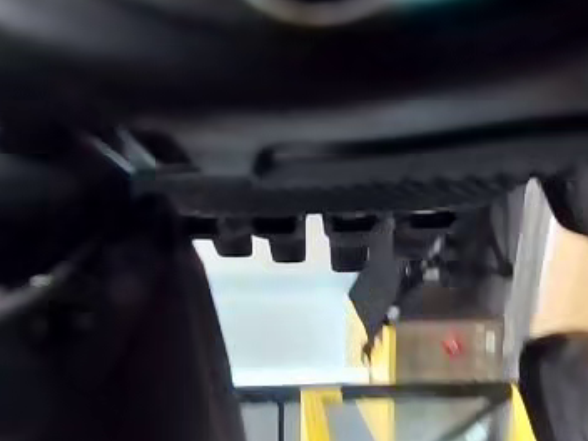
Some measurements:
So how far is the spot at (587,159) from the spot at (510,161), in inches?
0.4
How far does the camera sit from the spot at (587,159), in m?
0.068
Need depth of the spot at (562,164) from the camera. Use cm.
6.8
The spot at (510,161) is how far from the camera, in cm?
6.5
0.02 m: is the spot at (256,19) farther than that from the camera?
Yep
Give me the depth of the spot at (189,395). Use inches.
2.4
